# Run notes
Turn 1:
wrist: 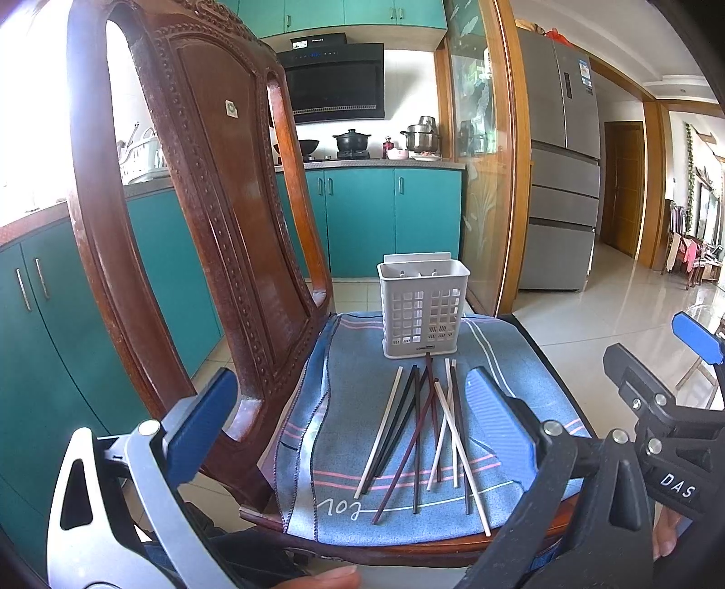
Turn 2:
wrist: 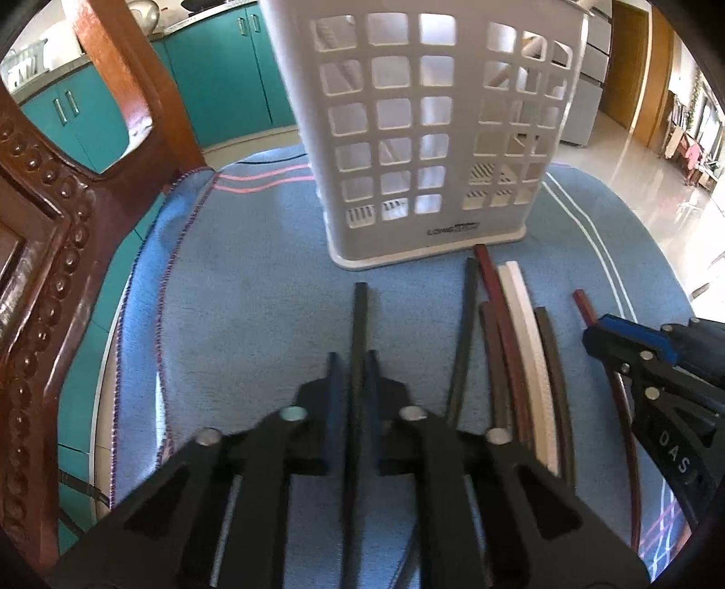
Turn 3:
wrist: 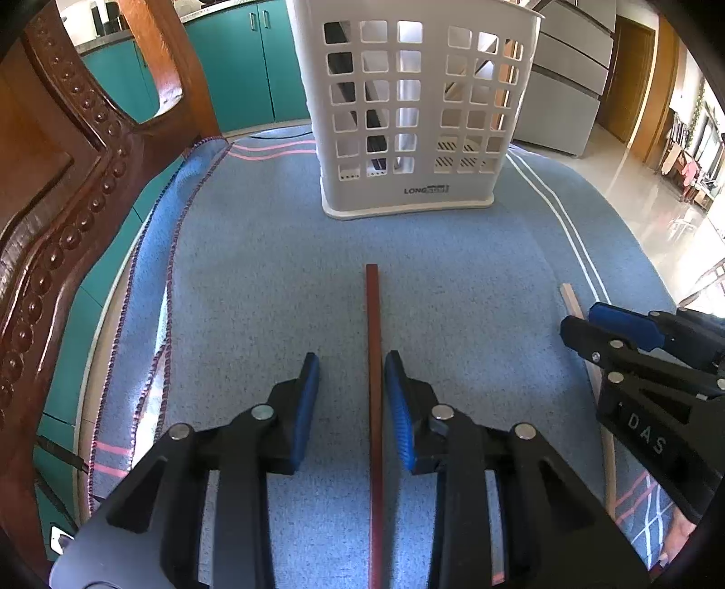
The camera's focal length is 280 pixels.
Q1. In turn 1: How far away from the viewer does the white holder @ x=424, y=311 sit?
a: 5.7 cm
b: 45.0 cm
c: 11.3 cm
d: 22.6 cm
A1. b

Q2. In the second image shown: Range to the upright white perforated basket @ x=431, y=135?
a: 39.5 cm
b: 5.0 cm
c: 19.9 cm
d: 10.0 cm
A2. d

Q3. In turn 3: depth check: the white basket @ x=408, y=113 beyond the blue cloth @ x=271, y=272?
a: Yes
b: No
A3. b

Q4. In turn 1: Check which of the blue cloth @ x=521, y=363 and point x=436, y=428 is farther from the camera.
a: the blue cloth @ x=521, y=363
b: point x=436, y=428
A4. a

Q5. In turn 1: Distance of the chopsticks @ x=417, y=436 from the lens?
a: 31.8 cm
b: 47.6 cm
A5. a

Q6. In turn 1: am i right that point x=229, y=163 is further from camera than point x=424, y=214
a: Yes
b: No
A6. b

